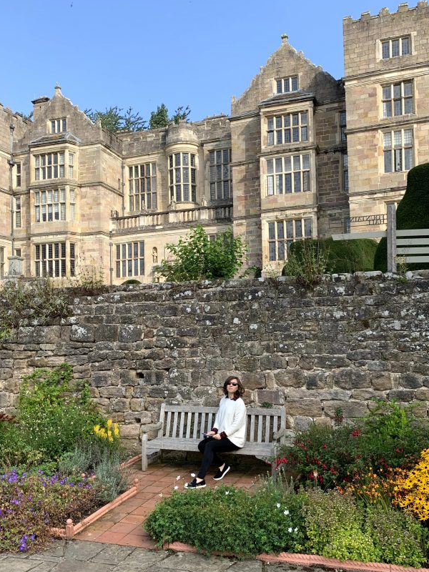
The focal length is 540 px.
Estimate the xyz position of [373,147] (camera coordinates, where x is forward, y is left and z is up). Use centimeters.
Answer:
(2210, -639, 554)

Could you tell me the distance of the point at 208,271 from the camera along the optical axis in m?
10.1

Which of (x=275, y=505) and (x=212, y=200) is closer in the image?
(x=275, y=505)

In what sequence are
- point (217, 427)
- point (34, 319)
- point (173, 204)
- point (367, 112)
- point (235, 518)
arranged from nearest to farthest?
point (235, 518) → point (217, 427) → point (34, 319) → point (367, 112) → point (173, 204)

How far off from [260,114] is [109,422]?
19359mm

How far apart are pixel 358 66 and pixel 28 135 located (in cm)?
1780

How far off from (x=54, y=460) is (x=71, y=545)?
76.1 inches

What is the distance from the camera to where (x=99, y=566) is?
4324 mm

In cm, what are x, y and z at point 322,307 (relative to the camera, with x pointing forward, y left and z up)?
(740, -148, -30)

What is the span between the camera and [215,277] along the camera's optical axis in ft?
33.5

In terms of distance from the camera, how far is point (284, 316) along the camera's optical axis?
7.54m

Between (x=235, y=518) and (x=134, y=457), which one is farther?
(x=134, y=457)

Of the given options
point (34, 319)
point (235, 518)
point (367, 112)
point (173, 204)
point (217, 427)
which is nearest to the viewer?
point (235, 518)

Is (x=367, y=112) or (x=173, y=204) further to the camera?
(x=173, y=204)

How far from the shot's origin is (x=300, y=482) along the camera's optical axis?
5776 millimetres

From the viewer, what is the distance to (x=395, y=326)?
23.1 feet

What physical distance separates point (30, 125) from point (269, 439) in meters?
28.4

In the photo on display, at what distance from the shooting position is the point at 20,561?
14.6 feet

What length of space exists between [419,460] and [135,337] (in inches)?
177

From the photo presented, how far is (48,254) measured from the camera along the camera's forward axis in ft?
91.8

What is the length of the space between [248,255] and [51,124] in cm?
1364

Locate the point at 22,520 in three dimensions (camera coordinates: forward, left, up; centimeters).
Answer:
(482, 179, -218)

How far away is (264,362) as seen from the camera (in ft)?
24.8
